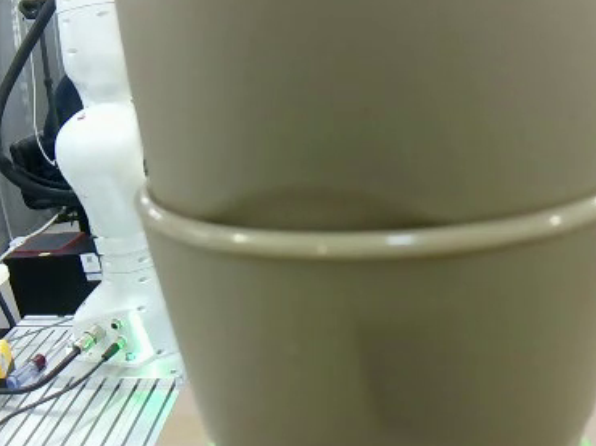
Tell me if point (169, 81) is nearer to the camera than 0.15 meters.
Yes
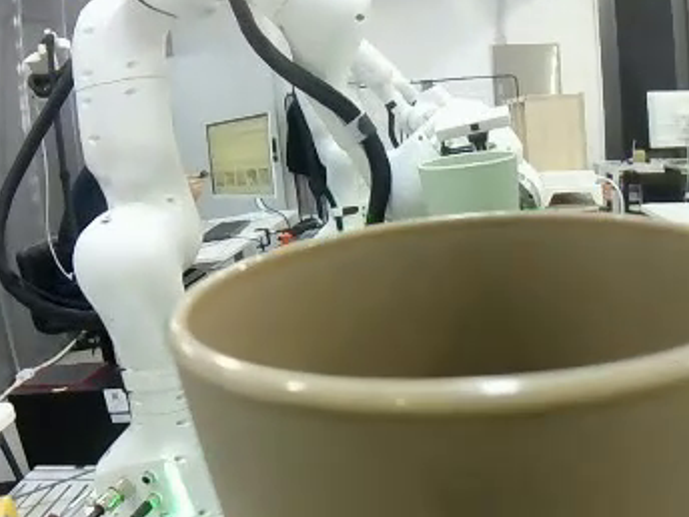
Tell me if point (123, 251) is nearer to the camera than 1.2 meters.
Yes
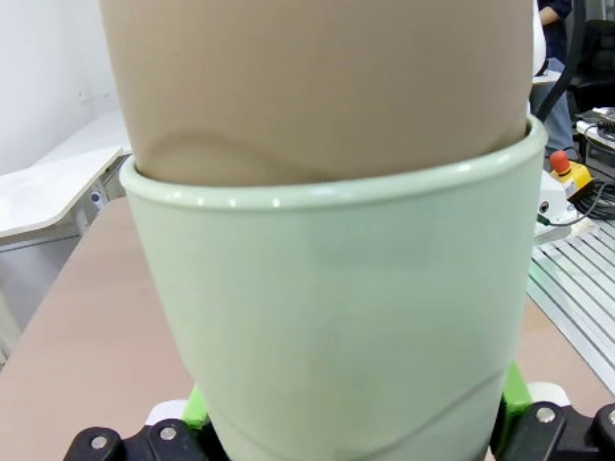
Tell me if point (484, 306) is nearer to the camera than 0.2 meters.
Yes
